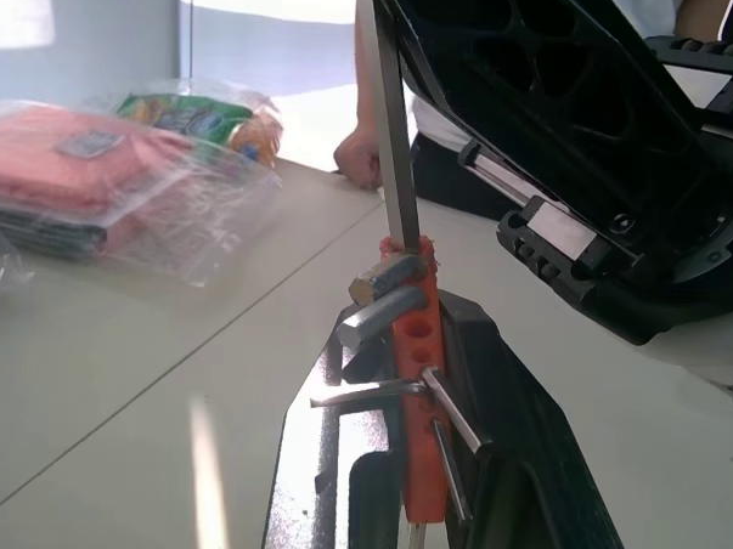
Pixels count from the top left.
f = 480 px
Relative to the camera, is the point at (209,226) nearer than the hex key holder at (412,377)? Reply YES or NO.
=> NO
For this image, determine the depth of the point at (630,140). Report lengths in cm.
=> Close to 7.4 cm.
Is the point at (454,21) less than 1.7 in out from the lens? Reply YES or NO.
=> NO
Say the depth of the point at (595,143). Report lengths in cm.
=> 7.3 cm.
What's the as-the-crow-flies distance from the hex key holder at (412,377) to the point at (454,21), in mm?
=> That's roughly 50 mm.
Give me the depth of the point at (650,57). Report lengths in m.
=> 0.070 m, roughly.
